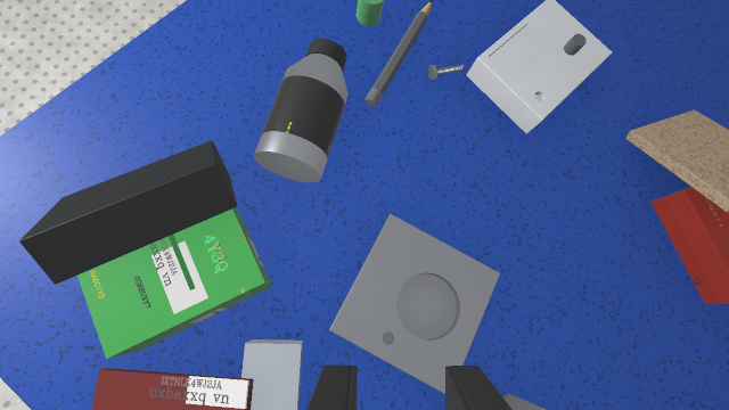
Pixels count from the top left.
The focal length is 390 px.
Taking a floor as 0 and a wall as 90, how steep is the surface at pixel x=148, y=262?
0°.

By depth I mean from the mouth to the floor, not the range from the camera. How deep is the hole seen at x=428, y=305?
8 mm.

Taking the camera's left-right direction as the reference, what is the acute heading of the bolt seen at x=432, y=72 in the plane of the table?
15°.

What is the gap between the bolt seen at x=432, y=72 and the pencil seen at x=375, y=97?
21 mm.

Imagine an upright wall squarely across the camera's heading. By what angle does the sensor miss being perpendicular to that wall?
17°.

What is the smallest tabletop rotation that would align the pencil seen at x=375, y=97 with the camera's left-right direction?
62°.

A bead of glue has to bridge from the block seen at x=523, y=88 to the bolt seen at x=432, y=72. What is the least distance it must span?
5 mm.

